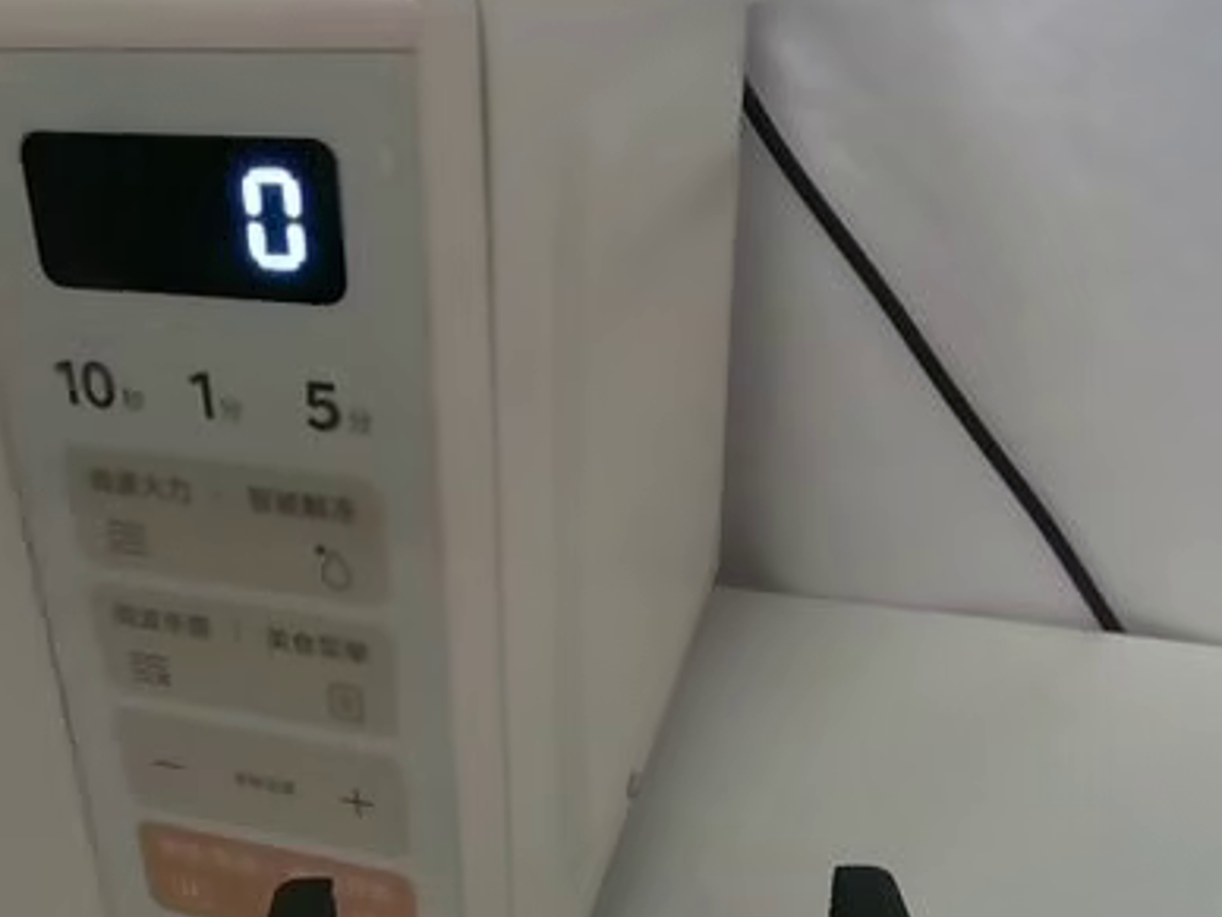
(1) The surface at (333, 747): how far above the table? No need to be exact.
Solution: ~13 centimeters.
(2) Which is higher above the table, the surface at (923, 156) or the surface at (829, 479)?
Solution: The surface at (923, 156).
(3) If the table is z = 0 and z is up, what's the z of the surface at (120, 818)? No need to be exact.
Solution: ~10 centimeters.
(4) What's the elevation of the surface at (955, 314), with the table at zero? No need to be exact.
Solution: ~13 centimeters.
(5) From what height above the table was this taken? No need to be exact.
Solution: ~26 centimeters.
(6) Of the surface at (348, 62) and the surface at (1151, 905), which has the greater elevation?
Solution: The surface at (348, 62).
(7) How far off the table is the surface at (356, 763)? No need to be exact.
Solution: ~12 centimeters.
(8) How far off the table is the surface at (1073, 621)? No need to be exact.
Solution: ~0 centimeters.
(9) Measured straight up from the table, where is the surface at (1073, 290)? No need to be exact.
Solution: ~14 centimeters.
